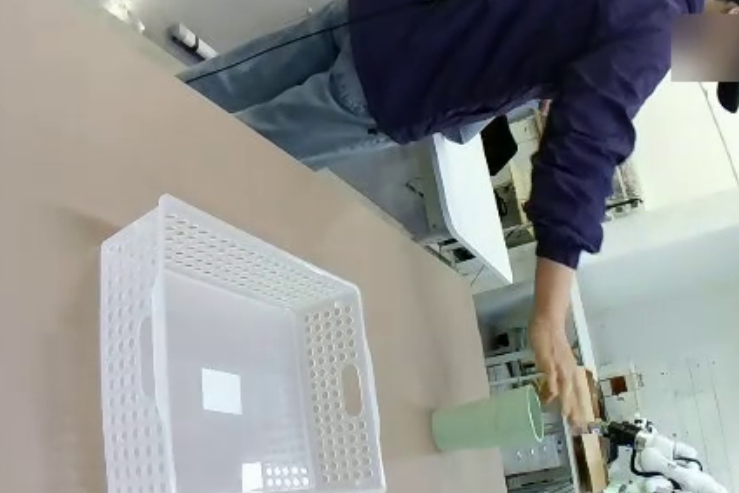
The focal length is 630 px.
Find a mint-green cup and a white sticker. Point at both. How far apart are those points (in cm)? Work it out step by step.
Mint-green cup: pixel (506, 420), depth ≈ 89.2 cm
White sticker: pixel (220, 385), depth ≈ 51.6 cm
Gap across the image ≈ 30.5 cm
Depth gap = 89.2 - 51.6 = 37.6 cm
Distance = √(gap across the image² + depth gap²) = √(30.5² + 37.6²) = 48.4 cm
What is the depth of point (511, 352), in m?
4.670
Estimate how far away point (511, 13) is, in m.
0.954
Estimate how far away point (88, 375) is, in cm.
38.5
